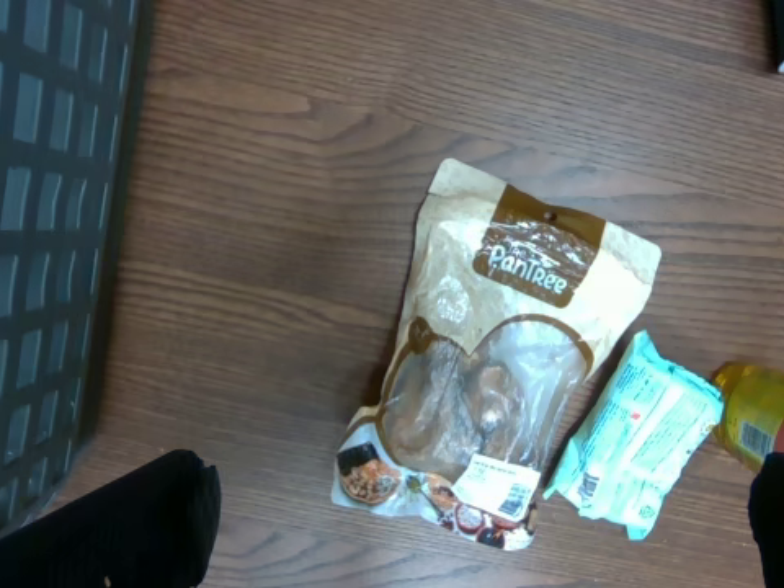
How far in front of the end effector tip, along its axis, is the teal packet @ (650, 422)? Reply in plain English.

About 7.8 inches, forward only.

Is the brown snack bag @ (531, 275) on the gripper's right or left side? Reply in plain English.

For the brown snack bag @ (531, 275), it's right.

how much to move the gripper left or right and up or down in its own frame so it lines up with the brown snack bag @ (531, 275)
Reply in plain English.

It's 1.6 inches right and 2.5 inches down in the gripper's frame.

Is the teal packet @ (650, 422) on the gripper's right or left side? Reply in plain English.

Right, as far as I can tell.

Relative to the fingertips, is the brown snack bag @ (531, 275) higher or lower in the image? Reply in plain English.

The brown snack bag @ (531, 275) is higher in the image.

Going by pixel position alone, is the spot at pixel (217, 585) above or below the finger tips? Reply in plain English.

In the frame, the spot at pixel (217, 585) is below the finger tips.

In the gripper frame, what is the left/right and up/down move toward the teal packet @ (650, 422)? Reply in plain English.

To center the teal packet @ (650, 422) on the tool axis, the gripper moves 4.6 inches right and 5.9 inches down.

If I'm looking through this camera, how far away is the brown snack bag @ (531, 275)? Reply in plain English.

Maybe 13.3 inches.

